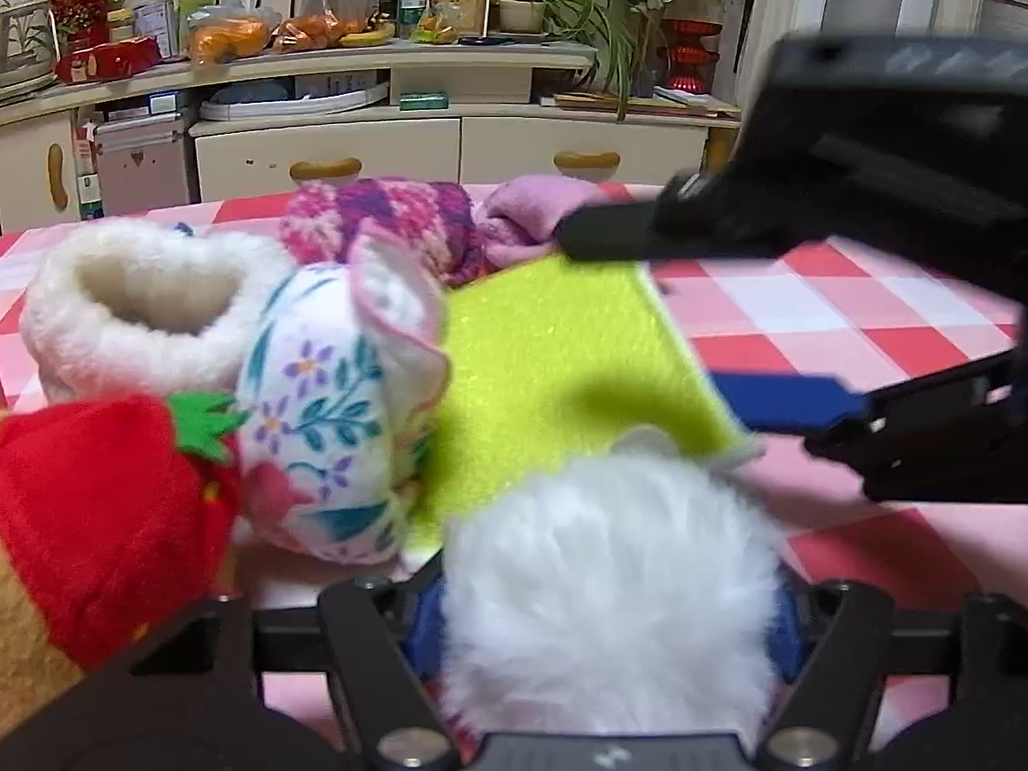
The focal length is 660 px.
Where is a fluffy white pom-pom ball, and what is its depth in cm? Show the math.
Position in the image: (611, 595)
Opposite edges: (447, 589), (775, 604)
Size in pixels = sqrt((775 - 447)^2 + (604 - 589)^2) = 328 px
True size: about 5.7 cm
Depth = focal length * true size / size in pixels = 660 * 5.7 / 328 = 11.5 cm
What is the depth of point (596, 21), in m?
1.239
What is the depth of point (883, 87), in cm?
8.8
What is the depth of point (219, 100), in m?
1.044
